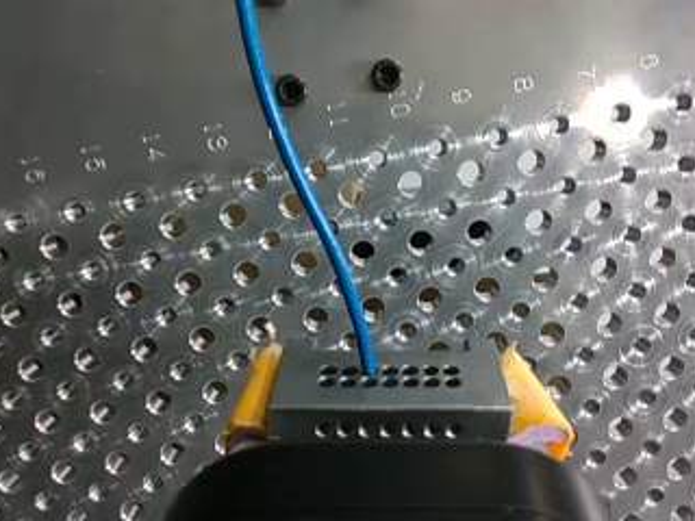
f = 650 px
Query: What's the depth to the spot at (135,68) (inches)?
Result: 8.3in
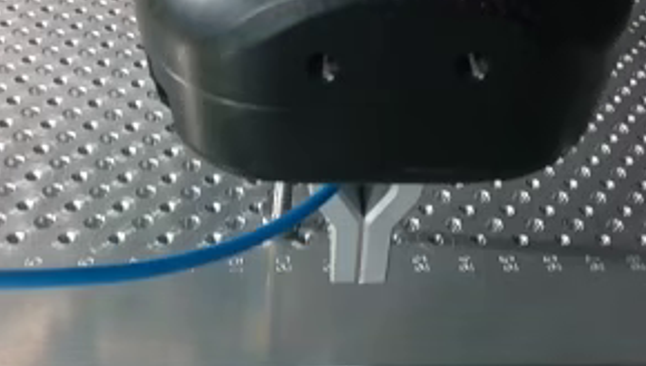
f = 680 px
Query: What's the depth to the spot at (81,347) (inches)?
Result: 9.4in
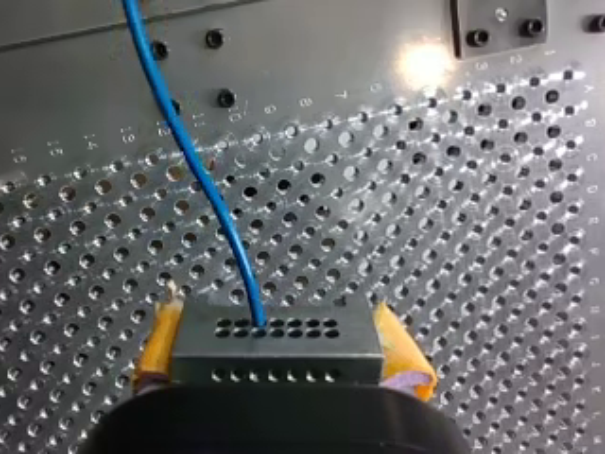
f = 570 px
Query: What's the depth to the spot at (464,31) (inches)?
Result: 12.5in
